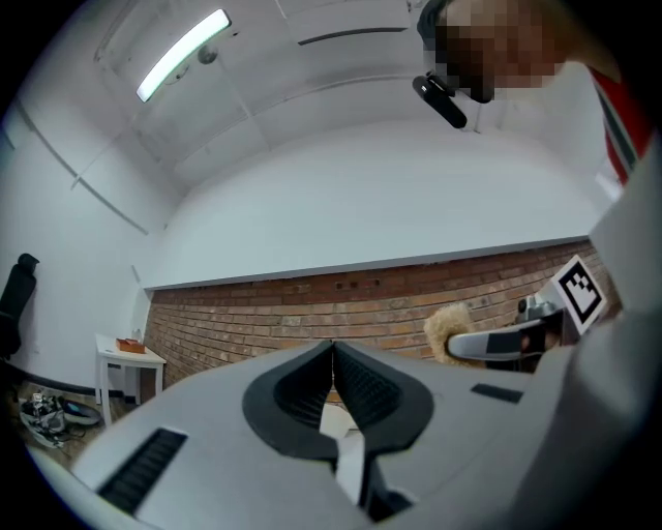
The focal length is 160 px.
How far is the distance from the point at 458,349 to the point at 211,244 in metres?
1.413

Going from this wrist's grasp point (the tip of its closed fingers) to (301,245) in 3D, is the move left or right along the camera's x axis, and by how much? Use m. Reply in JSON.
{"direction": "left", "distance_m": 0.161}

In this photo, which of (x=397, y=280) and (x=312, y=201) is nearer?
(x=397, y=280)

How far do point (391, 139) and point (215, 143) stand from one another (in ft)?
6.805

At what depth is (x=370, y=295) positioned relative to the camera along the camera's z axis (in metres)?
0.746

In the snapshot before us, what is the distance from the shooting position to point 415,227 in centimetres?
69.6

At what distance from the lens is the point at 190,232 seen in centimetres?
124.3

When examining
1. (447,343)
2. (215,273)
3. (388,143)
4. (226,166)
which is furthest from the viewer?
(226,166)

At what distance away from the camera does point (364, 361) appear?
79mm

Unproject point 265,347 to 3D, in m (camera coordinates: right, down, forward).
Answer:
(-0.353, 0.451, 0.749)

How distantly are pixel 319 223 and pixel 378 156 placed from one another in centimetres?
74.6

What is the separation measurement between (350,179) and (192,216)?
5.708 ft

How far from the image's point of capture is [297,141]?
1505mm

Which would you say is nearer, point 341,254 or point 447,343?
point 447,343

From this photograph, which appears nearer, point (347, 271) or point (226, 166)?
point (347, 271)

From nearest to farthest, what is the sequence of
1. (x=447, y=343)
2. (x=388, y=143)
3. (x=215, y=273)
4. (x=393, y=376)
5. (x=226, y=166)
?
(x=393, y=376) → (x=447, y=343) → (x=215, y=273) → (x=388, y=143) → (x=226, y=166)

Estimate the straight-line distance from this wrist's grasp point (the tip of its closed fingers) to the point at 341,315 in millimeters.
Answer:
660

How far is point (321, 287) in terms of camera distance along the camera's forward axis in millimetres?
829

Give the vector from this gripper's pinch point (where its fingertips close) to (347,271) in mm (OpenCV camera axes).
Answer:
(72, -15, 651)

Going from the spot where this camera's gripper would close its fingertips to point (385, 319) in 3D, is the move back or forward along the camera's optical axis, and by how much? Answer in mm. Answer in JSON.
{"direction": "forward", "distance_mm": 569}

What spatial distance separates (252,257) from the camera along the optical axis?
33.60 inches

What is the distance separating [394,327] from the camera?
65.3cm

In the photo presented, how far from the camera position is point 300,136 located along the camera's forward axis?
4.983ft

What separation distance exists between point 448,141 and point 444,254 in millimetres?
1253

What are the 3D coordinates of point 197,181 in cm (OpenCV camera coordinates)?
(-211.9, -130.5, 185.4)

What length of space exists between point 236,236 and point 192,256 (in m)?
0.513

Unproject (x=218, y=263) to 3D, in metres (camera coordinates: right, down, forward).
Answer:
(-0.750, -0.003, 0.916)
